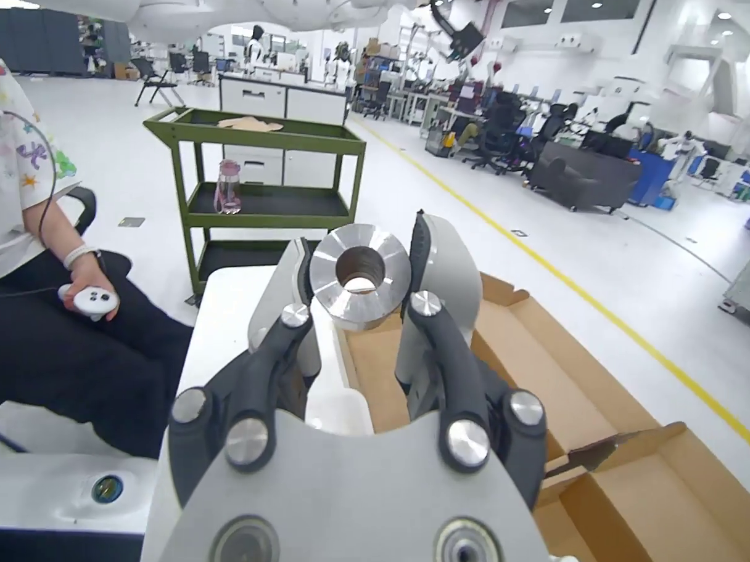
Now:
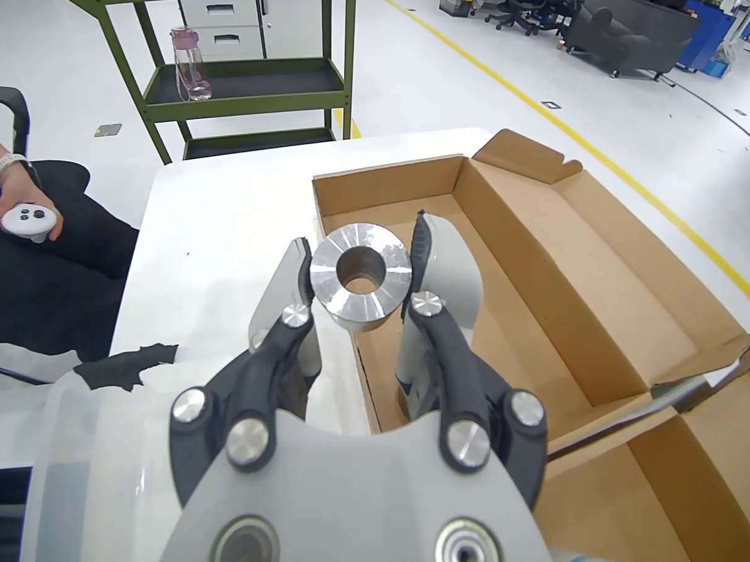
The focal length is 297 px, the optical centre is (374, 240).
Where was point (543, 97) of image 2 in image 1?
[512, 226]
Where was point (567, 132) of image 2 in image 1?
[533, 257]
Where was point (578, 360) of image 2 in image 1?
hidden
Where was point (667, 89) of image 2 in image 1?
[621, 222]
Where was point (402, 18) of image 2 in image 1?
[395, 155]
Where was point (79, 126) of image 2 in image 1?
[107, 216]
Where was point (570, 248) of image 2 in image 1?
[515, 353]
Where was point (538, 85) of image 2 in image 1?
[507, 216]
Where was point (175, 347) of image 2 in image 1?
hidden
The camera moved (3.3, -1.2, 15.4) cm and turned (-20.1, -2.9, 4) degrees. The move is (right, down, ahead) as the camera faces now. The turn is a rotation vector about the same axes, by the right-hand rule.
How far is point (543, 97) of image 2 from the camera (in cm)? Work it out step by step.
Match in image 1: (512, 226)
Lens distortion: small
Corrected for the turn = (512, 226) rotated by (20.1, 2.9, -4) degrees = (539, 101)
Disparity in x = 539 − 543 = -4 px, too small to triangulate
Depth by eye ≈ 204.0 cm
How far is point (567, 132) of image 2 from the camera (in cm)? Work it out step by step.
Match in image 1: (533, 257)
Lens distortion: too large to triangulate
Depth by eye ≈ 174.1 cm
